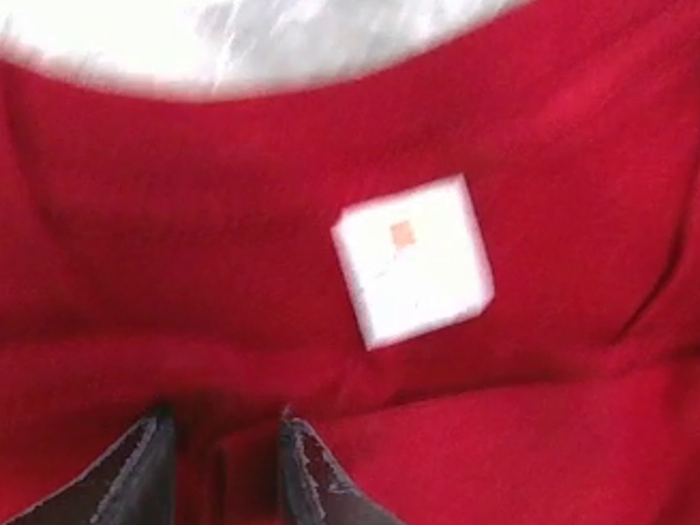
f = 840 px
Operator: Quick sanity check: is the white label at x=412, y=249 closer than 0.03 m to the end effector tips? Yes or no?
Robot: no
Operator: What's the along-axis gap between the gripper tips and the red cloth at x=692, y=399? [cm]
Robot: Approx. 2.1 cm.
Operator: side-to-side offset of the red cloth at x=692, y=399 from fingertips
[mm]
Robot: Around 97 mm to the right.
